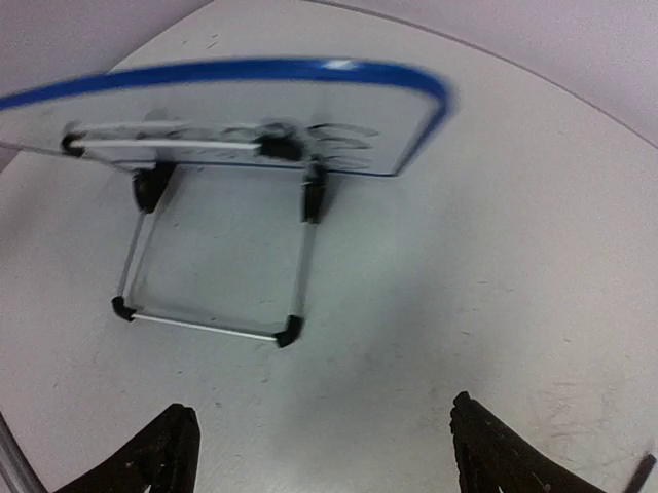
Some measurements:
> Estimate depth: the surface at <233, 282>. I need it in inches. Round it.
Approximately 11 in
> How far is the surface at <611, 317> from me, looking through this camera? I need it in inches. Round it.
Approximately 9 in
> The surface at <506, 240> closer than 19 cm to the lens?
No
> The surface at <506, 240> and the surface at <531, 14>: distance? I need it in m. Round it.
Approximately 0.34 m
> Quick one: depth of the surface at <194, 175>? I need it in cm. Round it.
Approximately 33 cm
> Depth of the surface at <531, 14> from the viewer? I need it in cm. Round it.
Approximately 35 cm
